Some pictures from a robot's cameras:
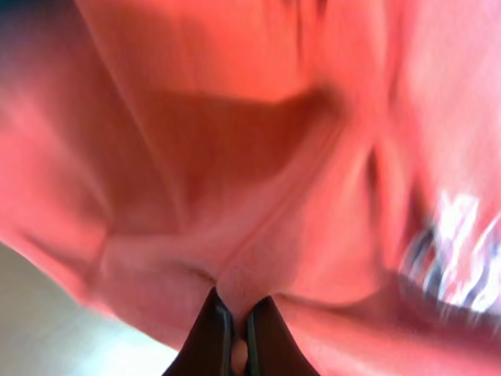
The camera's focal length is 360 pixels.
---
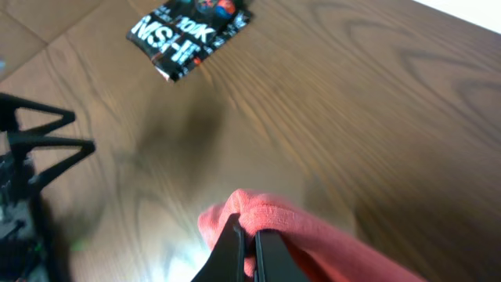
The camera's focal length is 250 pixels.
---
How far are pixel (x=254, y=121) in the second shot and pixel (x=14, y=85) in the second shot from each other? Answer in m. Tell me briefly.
Estimated: 0.689 m.
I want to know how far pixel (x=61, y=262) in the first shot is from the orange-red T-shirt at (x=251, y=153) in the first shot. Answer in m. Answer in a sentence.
The distance is about 0.097 m.
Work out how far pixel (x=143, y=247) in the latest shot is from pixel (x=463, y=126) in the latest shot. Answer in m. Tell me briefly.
Close to 0.477 m.
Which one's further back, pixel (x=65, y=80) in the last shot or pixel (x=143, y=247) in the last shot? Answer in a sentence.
Pixel (x=65, y=80) in the last shot is the more distant one.
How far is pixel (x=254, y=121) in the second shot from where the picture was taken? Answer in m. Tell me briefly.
0.418 m or so.
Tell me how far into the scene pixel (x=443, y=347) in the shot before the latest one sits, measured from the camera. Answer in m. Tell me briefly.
Close to 0.178 m.
